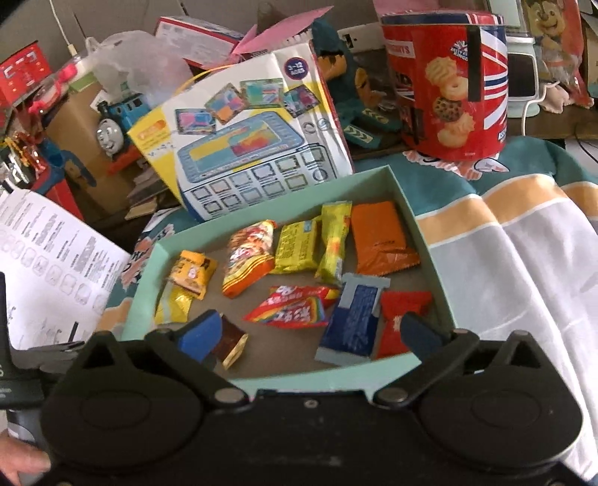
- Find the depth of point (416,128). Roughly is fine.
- approx. 38 cm
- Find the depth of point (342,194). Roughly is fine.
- approx. 37 cm
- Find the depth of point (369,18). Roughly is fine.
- approx. 59 cm
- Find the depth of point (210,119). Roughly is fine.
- approx. 35 cm
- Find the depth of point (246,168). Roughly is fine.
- approx. 42 cm
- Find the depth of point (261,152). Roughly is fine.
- approx. 40 cm
